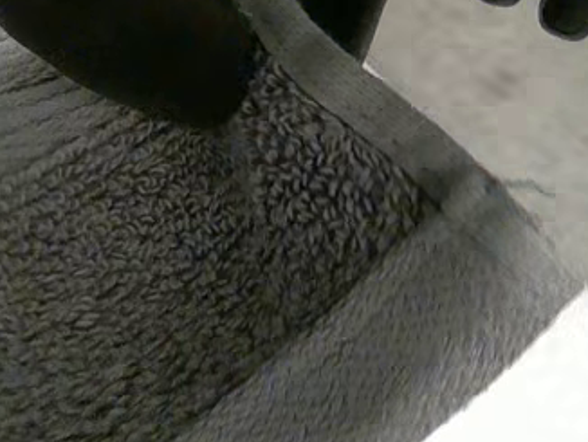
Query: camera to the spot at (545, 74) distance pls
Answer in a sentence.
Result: The spot at (545, 74) is at a depth of 57.7 centimeters.
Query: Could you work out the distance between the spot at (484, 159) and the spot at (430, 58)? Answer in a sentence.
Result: Between the spot at (484, 159) and the spot at (430, 58), the distance is 10.2 centimeters.
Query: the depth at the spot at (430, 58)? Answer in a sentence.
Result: The distance between the lens and the spot at (430, 58) is 62.7 centimeters.
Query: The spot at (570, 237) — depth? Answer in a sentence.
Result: Judging by eye, the spot at (570, 237) is 59.1 centimeters from the camera.
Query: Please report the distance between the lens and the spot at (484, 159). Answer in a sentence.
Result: The distance between the camera and the spot at (484, 159) comes out to 61.8 centimeters.
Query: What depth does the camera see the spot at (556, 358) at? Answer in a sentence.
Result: The spot at (556, 358) has a depth from the camera of 47.1 centimeters.
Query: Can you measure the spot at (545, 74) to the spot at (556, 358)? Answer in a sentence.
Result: The vector from the spot at (545, 74) to the spot at (556, 358) has a length of 23.8 centimeters.
